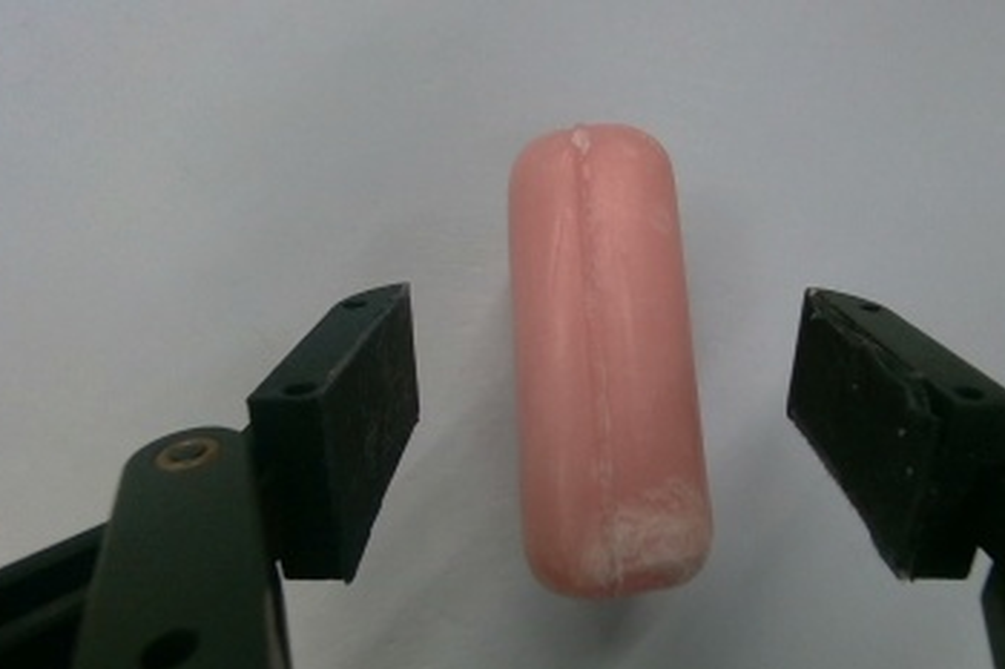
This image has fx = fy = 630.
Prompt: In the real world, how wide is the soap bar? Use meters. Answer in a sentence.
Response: I'd estimate 0.029 m.

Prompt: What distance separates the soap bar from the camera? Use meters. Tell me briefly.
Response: About 0.093 m.

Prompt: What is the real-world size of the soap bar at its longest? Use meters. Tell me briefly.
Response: close to 0.077 m

